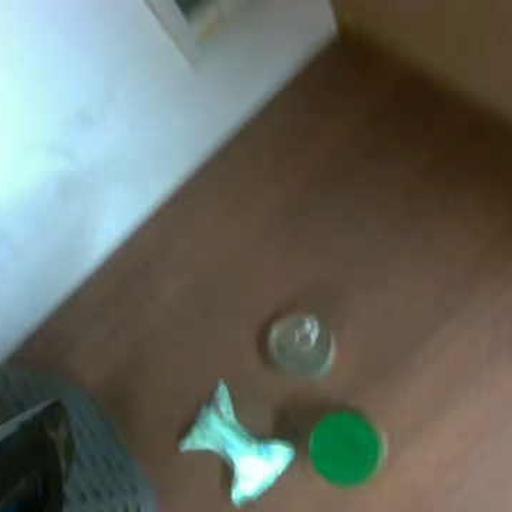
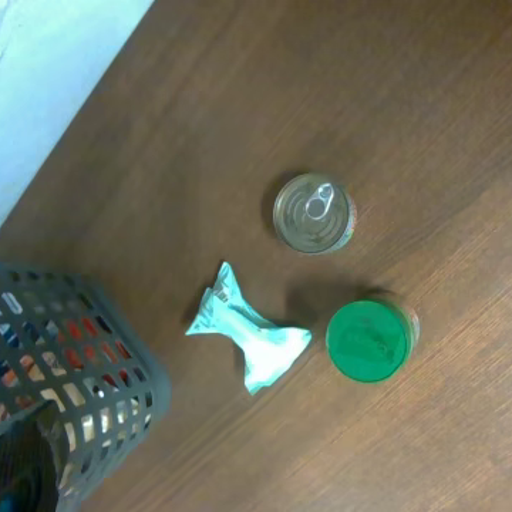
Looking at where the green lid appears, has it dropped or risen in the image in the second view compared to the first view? Risen
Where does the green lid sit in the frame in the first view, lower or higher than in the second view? Lower
